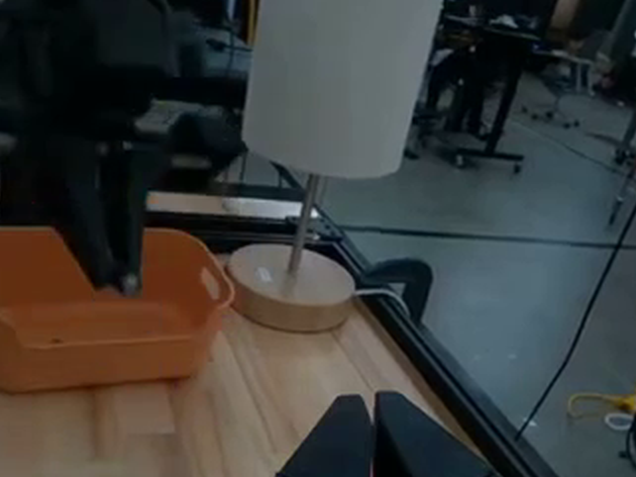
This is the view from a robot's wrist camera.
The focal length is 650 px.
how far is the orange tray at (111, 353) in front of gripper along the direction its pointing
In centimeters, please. around 35 cm
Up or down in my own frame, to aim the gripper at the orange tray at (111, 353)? down
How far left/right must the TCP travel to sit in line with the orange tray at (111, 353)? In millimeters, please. left: 149 mm
